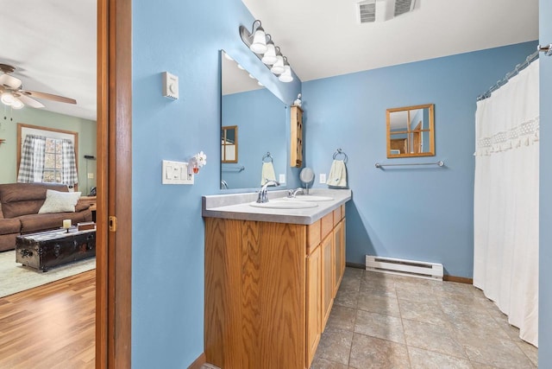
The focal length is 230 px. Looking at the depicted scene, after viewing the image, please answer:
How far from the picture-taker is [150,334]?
101cm

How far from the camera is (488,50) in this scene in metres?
2.26

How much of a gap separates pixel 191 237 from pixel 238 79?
1.10 m

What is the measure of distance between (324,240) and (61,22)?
280 centimetres

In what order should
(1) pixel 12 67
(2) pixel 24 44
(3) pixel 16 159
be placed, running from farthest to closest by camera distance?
1. (3) pixel 16 159
2. (1) pixel 12 67
3. (2) pixel 24 44

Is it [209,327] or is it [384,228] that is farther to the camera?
[384,228]

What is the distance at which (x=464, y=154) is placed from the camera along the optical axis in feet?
7.73

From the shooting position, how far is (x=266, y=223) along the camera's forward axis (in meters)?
1.18

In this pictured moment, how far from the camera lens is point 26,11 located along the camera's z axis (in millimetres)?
1857

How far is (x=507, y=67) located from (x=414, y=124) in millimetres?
894

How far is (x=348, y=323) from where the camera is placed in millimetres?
1667

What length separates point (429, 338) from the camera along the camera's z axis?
1509mm

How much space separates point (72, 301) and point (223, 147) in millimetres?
1889

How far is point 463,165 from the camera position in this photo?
7.73 ft

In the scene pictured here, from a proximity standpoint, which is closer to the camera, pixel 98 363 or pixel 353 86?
pixel 98 363

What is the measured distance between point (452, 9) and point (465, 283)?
7.96 ft

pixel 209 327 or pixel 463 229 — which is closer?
pixel 209 327

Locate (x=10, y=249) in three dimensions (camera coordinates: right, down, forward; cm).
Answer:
(-362, 88, 320)

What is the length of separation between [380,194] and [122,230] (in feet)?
8.21

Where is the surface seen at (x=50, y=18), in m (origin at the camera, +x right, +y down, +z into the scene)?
(-1.87, -1.37, 1.94)

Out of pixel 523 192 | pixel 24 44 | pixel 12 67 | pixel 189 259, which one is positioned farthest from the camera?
pixel 12 67

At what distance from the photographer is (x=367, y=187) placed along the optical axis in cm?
271

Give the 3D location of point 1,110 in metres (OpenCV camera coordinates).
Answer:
(-4.60, -1.24, 3.92)
